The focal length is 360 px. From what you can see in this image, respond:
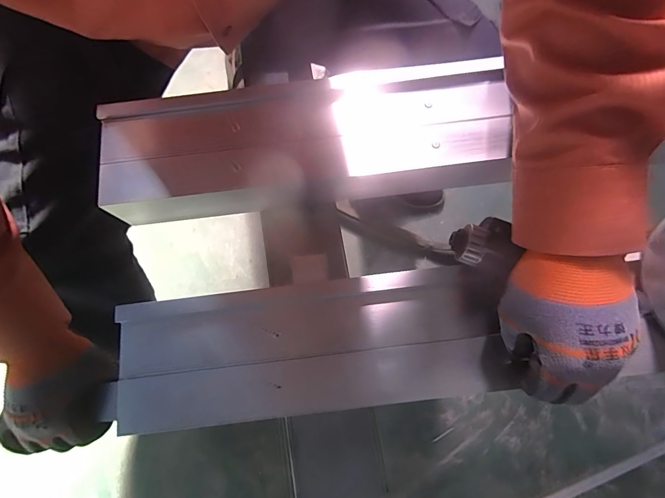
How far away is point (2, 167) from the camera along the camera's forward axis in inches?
15.29

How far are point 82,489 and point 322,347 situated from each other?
85.9cm

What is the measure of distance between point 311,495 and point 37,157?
0.466m

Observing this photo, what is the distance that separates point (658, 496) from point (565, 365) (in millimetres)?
957

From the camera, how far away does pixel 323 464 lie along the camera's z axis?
1.268ft

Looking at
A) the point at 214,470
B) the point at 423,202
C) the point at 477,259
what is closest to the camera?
the point at 477,259

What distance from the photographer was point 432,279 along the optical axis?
0.358 meters

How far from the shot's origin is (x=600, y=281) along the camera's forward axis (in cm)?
24.7

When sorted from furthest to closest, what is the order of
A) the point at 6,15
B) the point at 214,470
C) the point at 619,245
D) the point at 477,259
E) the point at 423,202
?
the point at 423,202 > the point at 214,470 > the point at 6,15 > the point at 477,259 > the point at 619,245

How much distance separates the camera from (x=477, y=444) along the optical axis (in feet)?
2.807

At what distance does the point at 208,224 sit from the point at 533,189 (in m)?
0.858

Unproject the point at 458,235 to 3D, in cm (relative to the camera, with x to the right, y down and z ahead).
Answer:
(11.6, -1.2, 33.1)

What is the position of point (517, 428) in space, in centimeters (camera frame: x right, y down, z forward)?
(43.5, 42.2, 85.2)

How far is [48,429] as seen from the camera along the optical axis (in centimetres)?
36.0

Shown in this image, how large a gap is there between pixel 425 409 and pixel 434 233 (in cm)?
43.8

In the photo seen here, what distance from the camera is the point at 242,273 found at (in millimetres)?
954

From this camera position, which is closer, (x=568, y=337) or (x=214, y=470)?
(x=568, y=337)

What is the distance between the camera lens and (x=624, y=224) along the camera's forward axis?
237 mm

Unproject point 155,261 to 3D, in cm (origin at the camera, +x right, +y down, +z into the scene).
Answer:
(-46.9, 3.3, 95.9)

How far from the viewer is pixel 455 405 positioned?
86.1 centimetres

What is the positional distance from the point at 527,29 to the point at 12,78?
0.486 m

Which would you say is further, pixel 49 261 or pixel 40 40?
pixel 49 261

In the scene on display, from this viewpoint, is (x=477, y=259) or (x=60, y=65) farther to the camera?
(x=60, y=65)
